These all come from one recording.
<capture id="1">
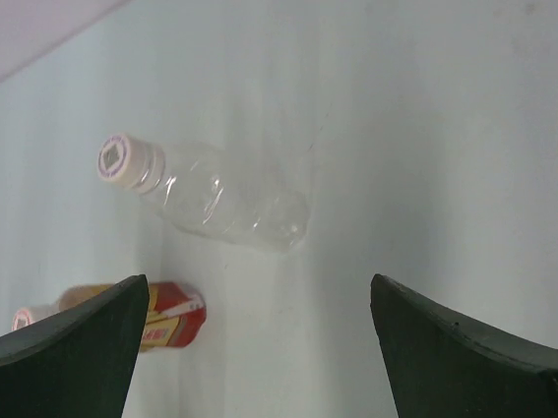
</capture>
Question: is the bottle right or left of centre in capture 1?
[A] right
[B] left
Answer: B

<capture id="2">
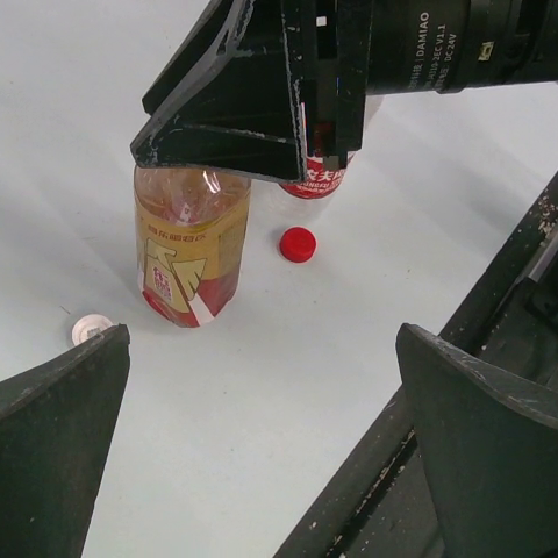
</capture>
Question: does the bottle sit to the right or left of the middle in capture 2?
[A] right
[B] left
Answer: B

